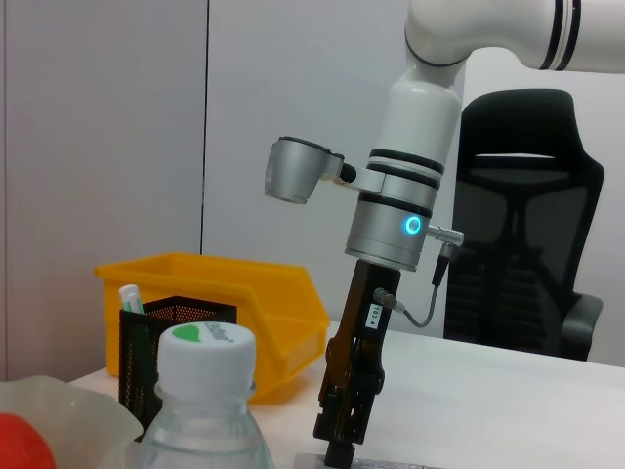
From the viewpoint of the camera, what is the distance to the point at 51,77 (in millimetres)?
631

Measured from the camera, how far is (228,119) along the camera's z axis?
0.938 metres

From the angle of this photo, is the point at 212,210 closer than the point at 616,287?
Yes

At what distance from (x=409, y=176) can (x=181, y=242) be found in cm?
55.0

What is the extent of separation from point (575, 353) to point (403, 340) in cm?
59.2

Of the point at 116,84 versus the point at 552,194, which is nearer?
the point at 116,84

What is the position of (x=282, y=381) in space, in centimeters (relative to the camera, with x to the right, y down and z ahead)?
(-2.2, 13.7, 56.1)

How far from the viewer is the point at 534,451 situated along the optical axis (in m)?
0.515

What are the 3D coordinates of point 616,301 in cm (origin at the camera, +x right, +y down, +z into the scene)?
(88.0, 18.4, 170.2)

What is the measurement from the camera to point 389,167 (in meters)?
0.430

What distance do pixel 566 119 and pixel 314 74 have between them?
1022 mm

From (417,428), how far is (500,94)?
55.76 inches

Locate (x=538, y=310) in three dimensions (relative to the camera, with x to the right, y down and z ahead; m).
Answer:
(0.630, 0.200, 1.624)

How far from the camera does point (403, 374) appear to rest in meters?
0.688

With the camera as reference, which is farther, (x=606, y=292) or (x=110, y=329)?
(x=606, y=292)

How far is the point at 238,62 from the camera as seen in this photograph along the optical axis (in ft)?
3.031

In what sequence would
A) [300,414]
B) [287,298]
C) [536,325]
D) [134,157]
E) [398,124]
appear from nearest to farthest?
[398,124] → [300,414] → [287,298] → [134,157] → [536,325]

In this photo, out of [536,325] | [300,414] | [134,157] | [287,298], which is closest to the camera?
[300,414]

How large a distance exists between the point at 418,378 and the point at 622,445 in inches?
8.31

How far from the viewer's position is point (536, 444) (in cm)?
53.0

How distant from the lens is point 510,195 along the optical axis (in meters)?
1.752

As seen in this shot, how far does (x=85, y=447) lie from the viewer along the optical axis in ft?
1.407

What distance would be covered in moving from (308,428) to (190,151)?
514 millimetres
